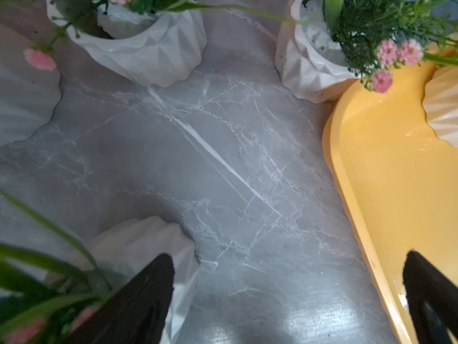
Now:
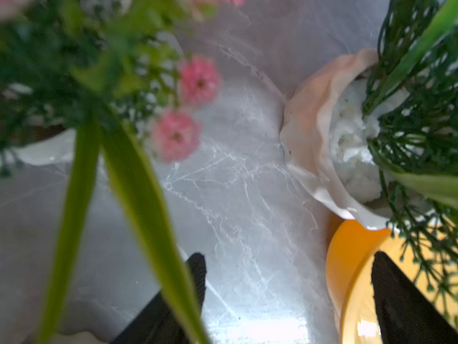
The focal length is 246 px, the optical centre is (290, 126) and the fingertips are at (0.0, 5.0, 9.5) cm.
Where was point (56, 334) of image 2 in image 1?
[133, 218]
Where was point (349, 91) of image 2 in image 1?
[313, 3]
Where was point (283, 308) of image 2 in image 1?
[296, 190]
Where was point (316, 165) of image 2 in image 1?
[296, 43]
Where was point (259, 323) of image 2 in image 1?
[279, 203]
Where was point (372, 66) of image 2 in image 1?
out of view
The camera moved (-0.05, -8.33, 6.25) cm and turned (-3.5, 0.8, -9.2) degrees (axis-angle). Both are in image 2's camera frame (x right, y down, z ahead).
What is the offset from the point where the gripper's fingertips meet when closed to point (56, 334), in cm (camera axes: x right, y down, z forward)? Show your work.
Same point in image 1: (133, 218)
Lens distortion: small
With the camera's turn undone = (133, 218) rotated by (3.5, -0.8, 9.2) degrees = (120, 176)
Disparity in y = 176 − 334 = -158 px
Pixels from centre = 176 − 126 = 50 px
Depth = (focal length × move down − pixels from centre × move ahead) / disparity = (246 × (-8.33) − 50 × 6.25) / (-158) = (-2049.18 − 312.5) / (-158) = -2361.68 / (-158) = 14.9 cm
Right of the camera ≈ -14.2 cm
Down from the camera ≈ 11.8 cm
From the fingertips = (right, down, depth) − fingertips = (-14.2, 11.8, 14.9) − (0.0, 5.0, 9.5) = (-14.2, 6.8, 5.4) cm
Would closing now pinch that exact spot? no
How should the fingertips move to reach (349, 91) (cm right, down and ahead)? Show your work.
Same point in image 1: (313, 3)
Lens distortion: small, but non-square pixels can throw off triangulation
Depth by eye ≈ 12.4 cm
Right of the camera ≈ 3.0 cm
Down from the camera ≈ -1.6 cm
From the fingertips = (right, down, depth) − fingertips = (3.0, -1.6, 12.4) − (0.0, 5.0, 9.5) = (3.0, -6.6, 2.9) cm
Would closing now pinch that exact spot? no
